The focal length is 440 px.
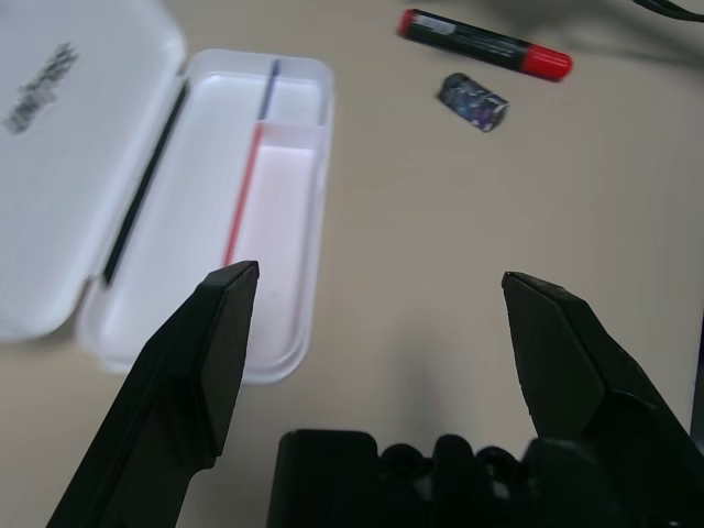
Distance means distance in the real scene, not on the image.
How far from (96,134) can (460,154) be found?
7.41 inches

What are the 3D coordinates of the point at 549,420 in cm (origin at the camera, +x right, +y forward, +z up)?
(4.3, 9.4, -3.4)

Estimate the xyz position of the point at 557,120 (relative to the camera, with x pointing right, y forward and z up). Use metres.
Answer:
(0.134, 0.281, 0.094)

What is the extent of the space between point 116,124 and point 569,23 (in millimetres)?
345

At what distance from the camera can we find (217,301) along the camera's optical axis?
0.094 m

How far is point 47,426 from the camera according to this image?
153 mm

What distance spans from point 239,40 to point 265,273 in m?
0.192

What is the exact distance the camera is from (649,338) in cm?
19.8

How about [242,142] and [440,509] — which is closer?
[440,509]

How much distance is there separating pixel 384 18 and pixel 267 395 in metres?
0.295

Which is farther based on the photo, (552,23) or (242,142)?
(552,23)

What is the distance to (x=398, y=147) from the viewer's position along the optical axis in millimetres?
253

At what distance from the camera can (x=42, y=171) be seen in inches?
6.56

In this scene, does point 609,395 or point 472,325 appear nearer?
point 609,395

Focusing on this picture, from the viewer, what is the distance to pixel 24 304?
0.152 meters

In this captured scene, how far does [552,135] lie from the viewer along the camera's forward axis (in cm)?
27.2

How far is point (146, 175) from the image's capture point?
21.4 cm

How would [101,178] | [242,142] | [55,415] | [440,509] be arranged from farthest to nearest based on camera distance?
[242,142], [101,178], [55,415], [440,509]

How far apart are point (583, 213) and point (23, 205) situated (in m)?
0.259

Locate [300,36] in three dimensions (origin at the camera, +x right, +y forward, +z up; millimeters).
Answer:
(-36, 305, 161)

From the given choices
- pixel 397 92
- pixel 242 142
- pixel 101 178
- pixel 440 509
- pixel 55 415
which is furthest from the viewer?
pixel 397 92

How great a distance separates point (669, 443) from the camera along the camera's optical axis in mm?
67

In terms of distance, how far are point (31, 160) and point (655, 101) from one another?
36.5 cm
